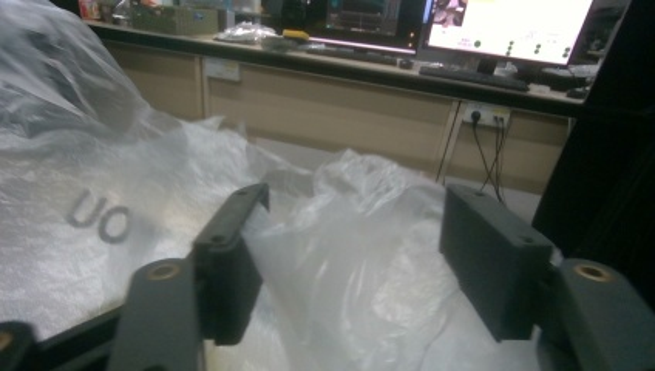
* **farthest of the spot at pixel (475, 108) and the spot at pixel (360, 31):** the spot at pixel (360, 31)
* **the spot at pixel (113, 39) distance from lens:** 156 cm
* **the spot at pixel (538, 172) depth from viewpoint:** 145 cm
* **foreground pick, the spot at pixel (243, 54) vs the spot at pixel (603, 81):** the spot at pixel (603, 81)
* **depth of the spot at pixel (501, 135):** 141 cm
